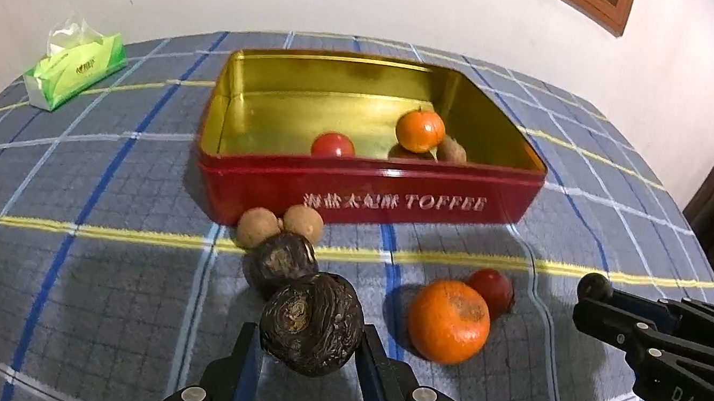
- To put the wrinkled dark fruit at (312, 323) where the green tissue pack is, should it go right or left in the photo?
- Left.
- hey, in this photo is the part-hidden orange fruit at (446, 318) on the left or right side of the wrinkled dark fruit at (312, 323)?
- Right.
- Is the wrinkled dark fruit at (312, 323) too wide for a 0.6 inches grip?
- Yes.
